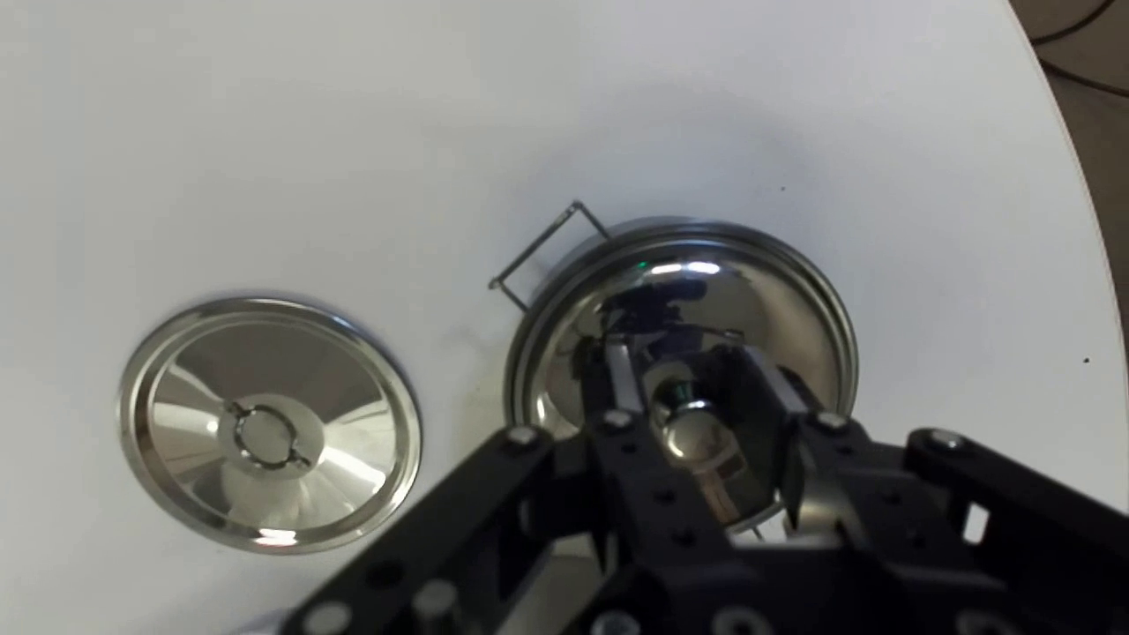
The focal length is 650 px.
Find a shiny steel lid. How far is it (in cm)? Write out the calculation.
Pixel: (268, 417)
Edges: (121, 425), (418, 425)
Apparent size = 418 - 121 = 297 px
Real size ≈ 9.9 cm
Distance = focal length · real size / apparent size = 650 · 9.9 / 297 = 21.7 cm
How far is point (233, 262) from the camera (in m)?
0.20
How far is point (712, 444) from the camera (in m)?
0.17
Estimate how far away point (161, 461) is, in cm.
22.6
